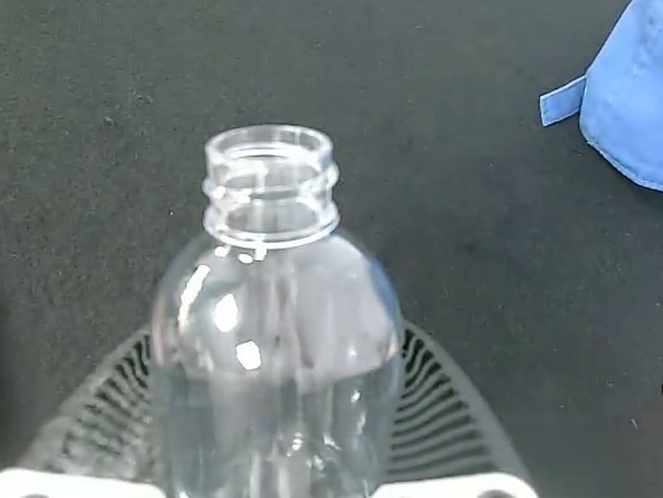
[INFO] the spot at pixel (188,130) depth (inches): 11.4
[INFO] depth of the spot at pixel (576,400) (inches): 9.8
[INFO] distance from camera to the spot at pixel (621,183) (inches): 11.3
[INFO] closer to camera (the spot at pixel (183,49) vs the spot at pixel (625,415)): spot at pixel (625,415)
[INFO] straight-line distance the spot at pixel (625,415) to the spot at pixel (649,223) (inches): 3.8
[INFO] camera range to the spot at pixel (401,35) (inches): 12.5
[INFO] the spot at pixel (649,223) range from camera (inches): 11.0
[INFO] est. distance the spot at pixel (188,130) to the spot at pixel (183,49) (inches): 2.1
